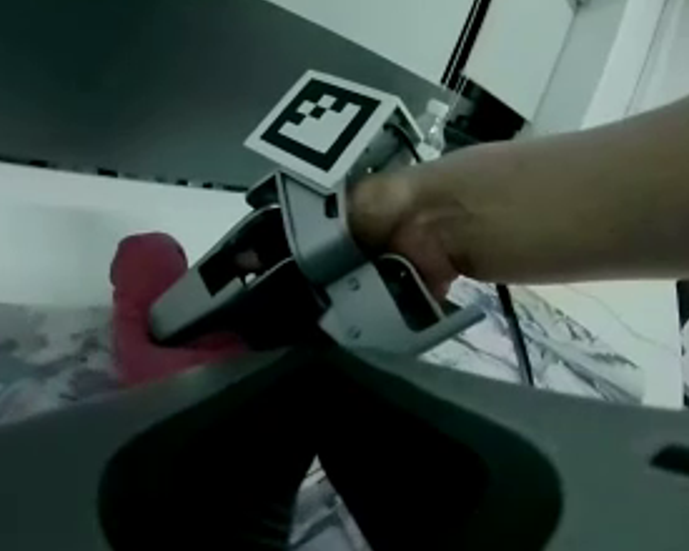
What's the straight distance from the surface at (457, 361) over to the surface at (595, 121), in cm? about 172.9 cm
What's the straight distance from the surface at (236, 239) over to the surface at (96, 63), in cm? about 26.7 cm
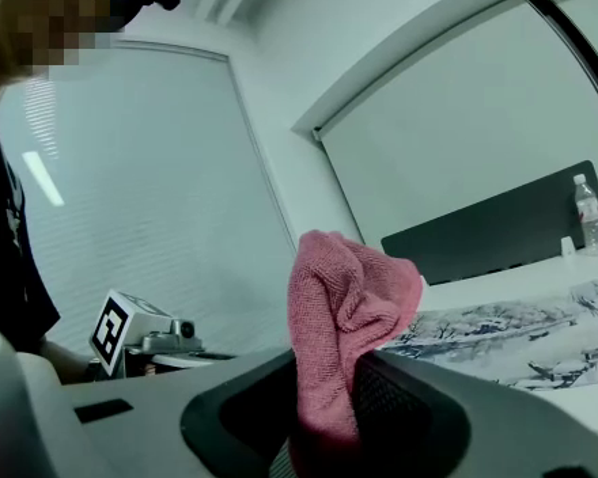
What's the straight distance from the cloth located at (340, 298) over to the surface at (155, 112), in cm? about 102.8 cm
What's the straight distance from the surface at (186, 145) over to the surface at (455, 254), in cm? about 110.1 cm
